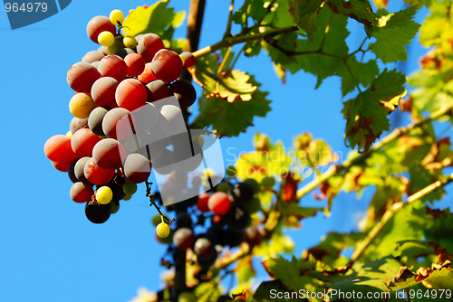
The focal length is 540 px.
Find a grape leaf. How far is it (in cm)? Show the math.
Pixel: (371, 109)
Opposite edges: (351, 146), (395, 70)
Apparent size = √((395 − 351)² + (146 − 70)²) = 88 px
Real size ≈ 6.0 cm
Distance from the camera = focal length × real size / apparent size = 540 × 6.0 / 88 = 36.8 cm
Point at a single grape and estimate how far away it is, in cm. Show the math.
Pixel: (81, 77)
Opposite edges: (68, 82), (97, 70)
Apparent size = √((97 − 68)² + (82 − 70)²) = 31 px
Real size ≈ 1.7 cm
Distance from the camera = focal length × real size / apparent size = 540 × 1.7 / 31 = 29.6 cm
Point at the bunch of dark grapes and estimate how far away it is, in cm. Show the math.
Pixel: (111, 106)
Opposite edges: (88, 218), (140, 35)
Apparent size = √((140 − 88)² + (218 − 35)²) = 190 px
Real size ≈ 10.5 cm
Distance from the camera = focal length × real size / apparent size = 540 × 10.5 / 190 = 29.8 cm
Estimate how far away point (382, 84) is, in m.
0.37
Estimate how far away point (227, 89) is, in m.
0.38
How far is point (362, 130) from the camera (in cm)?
36.6
